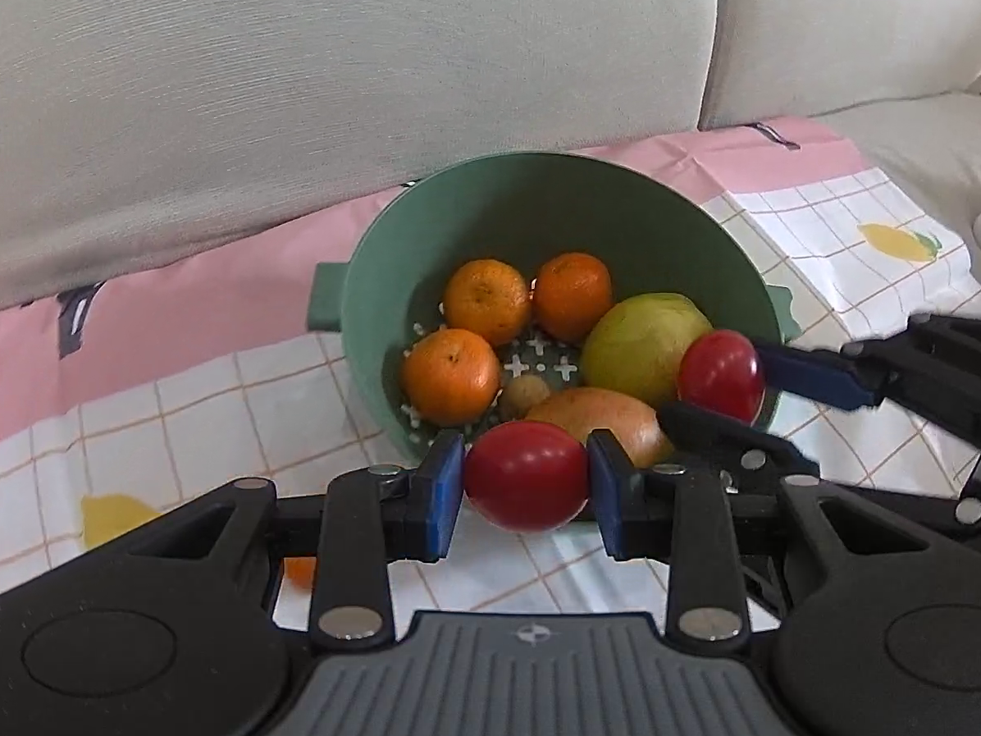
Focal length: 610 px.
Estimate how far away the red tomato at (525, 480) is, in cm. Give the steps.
Physical span ≈ 2.7 cm
Endpoints: (525, 420), (525, 532)
Apparent span = 532 - 420 = 112 px
Distance = focal length × physical span / apparent span = 610 × 2.7 / 112 = 14.7 cm
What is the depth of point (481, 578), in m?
0.259
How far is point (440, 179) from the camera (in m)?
0.296
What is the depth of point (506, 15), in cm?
40.0
